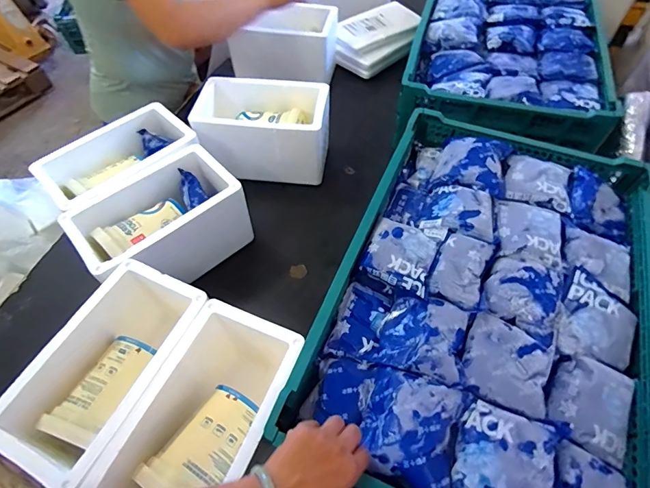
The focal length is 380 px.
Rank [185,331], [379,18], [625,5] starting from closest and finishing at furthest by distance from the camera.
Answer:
[185,331] → [379,18] → [625,5]

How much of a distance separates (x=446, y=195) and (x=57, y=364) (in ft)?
1.97

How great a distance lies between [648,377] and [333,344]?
0.38 metres

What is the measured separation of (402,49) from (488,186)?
1.960ft

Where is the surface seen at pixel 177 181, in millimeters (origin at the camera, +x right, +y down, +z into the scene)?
(-262, -111, 682)

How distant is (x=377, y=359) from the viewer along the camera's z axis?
497 millimetres

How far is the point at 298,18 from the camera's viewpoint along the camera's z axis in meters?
0.88

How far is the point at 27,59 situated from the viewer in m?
2.15

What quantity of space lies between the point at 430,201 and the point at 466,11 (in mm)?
575

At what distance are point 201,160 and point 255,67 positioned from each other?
0.49m

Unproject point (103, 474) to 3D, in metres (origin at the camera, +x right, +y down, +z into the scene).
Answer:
(-0.233, 0.242, 0.403)

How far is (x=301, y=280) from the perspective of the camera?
709 mm

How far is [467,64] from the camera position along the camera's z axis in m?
0.82

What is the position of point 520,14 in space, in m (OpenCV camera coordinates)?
(0.464, -0.544, 0.915)

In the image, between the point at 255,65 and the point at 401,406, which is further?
the point at 255,65

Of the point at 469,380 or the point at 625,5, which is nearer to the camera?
the point at 469,380

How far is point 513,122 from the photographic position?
2.458 ft

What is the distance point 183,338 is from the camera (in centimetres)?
48.6

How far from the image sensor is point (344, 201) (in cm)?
80.6

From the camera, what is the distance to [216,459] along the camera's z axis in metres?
0.44

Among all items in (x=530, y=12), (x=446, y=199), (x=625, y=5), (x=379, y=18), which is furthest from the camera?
(x=625, y=5)

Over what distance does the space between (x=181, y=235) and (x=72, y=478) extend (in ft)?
1.09

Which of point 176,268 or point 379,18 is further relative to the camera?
point 379,18
